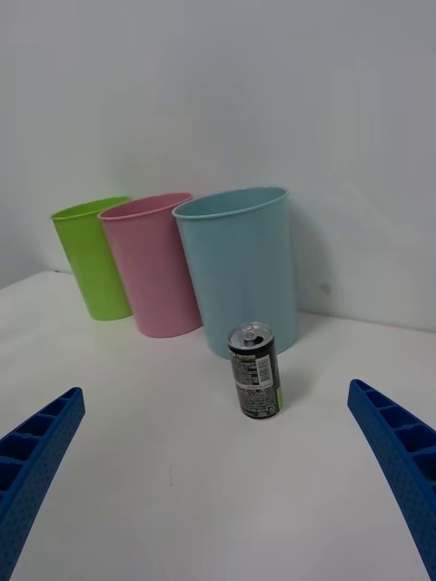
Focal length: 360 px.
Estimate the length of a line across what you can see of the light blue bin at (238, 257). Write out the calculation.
Physical span ≈ 14.3 cm
Edges: (191, 279), (292, 266)
Span in pixels = √((292 - 191)² + (279 - 266)²) = 102 px
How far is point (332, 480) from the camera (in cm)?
33.2
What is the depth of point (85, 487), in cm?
37.7
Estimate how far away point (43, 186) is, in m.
0.948
